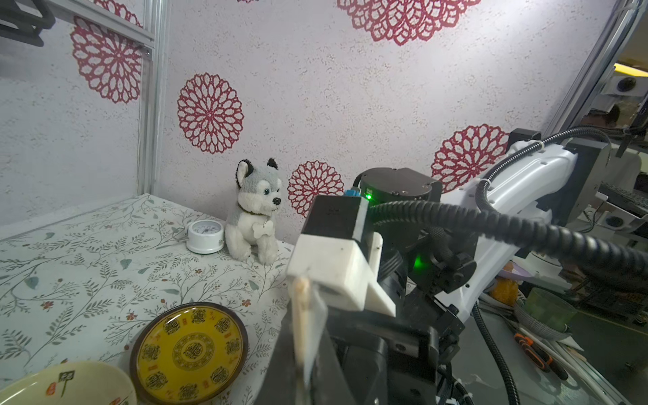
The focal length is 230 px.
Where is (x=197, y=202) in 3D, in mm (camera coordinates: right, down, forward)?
(-367, 8, 754)

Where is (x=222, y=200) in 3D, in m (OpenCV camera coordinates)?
(-0.279, 0.000, 0.736)

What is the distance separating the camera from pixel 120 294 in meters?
0.371

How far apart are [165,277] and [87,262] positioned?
0.432 feet

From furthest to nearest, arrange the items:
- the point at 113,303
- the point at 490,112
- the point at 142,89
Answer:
1. the point at 142,89
2. the point at 490,112
3. the point at 113,303

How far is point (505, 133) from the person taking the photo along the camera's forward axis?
557 millimetres

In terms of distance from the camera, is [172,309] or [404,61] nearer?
[172,309]

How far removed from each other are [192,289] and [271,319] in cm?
15.7

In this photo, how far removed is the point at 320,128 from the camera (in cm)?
62.4

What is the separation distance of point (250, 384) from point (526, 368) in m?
0.591

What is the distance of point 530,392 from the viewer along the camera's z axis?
443mm

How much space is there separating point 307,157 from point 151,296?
1.513ft

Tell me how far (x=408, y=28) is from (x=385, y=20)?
5.6 centimetres

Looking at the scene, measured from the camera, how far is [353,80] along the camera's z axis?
580 millimetres

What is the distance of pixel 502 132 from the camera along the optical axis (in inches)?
21.95

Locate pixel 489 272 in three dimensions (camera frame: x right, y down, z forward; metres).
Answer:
(0.226, 0.084, 0.282)

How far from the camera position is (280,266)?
22.43 inches

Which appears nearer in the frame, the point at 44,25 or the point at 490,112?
the point at 44,25

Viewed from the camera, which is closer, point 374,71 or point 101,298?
point 101,298

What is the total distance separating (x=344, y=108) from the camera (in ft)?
1.968

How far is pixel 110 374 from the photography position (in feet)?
0.871

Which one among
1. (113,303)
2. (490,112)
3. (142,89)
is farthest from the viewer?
(142,89)

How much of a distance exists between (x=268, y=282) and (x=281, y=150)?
34.4 cm
